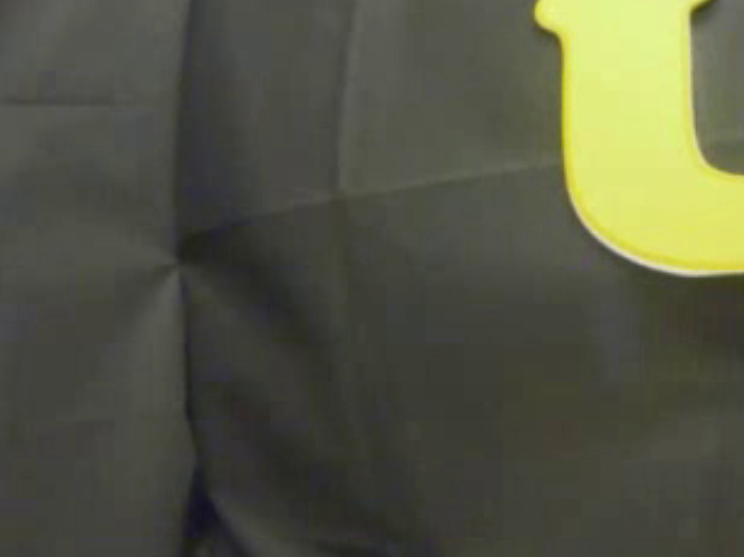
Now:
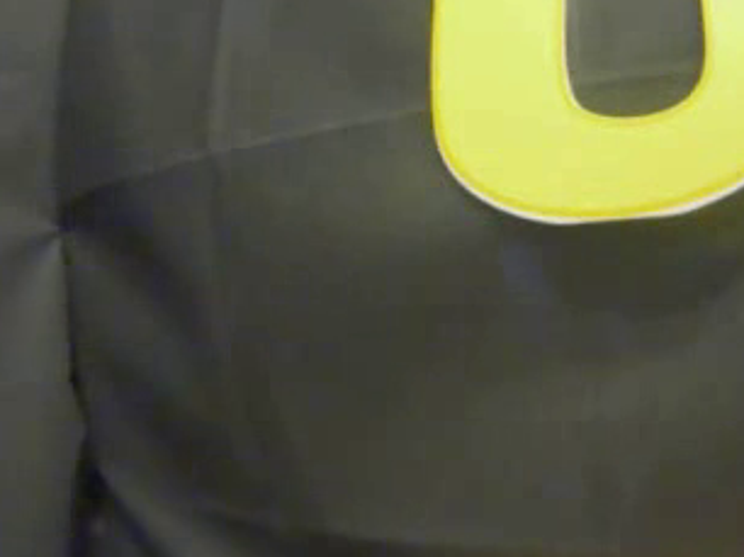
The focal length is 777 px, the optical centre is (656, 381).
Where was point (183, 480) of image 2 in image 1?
[296, 508]
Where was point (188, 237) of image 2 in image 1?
[313, 273]
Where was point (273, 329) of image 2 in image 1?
[398, 365]
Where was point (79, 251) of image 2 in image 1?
[198, 284]
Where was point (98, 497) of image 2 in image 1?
[207, 524]
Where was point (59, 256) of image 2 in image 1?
[178, 288]
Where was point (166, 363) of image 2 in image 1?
[285, 394]
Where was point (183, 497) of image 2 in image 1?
[295, 524]
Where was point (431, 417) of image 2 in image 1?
[555, 454]
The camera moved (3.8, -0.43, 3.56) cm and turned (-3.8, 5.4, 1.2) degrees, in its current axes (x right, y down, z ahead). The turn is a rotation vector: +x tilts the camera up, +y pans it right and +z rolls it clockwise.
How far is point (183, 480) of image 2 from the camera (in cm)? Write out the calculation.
Same point in image 1: (296, 508)
Lens distortion: too large to triangulate
Depth ~ 71.8 cm
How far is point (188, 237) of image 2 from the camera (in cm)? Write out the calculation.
Same point in image 1: (313, 273)
Lens distortion: too large to triangulate
Depth ~ 67.1 cm
